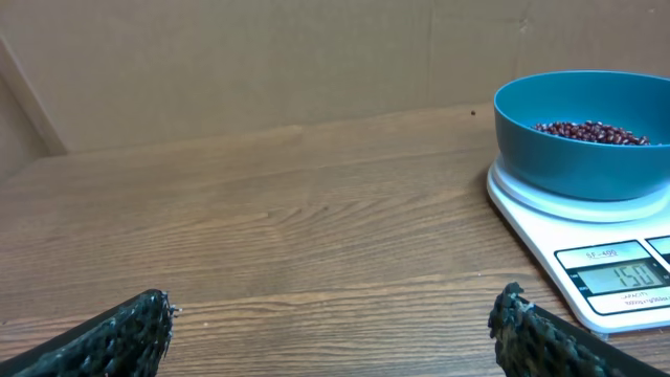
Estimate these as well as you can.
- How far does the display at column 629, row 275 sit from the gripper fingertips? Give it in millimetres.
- Estimated at 264 millimetres.
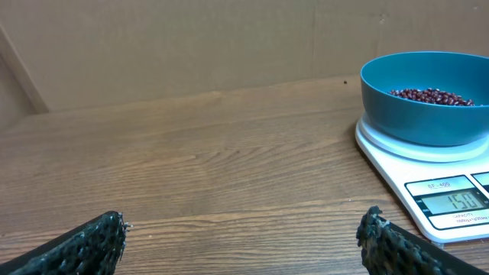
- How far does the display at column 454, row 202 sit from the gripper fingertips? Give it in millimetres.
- Estimated at 259 millimetres.
